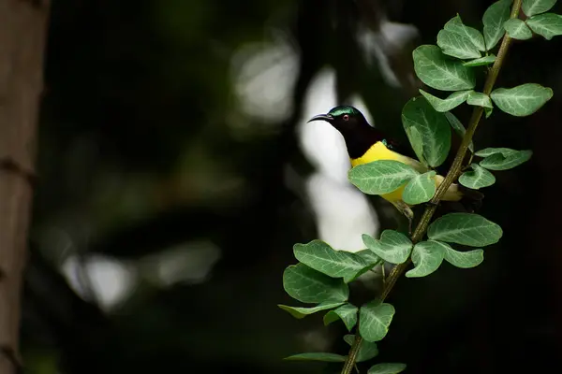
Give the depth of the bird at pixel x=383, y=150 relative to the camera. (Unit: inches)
28.4 in

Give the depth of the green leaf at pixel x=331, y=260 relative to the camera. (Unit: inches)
23.2 in

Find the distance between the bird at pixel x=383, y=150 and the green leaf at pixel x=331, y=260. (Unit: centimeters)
14.3 cm

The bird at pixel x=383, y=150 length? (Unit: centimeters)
9.2 cm

